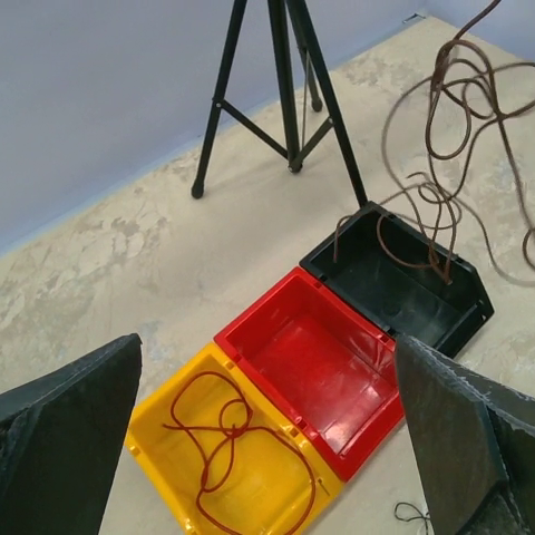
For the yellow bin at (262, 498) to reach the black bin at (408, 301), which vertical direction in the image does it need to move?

Up

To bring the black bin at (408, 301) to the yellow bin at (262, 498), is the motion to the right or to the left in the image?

Left

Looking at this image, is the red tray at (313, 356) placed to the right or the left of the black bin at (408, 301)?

Left

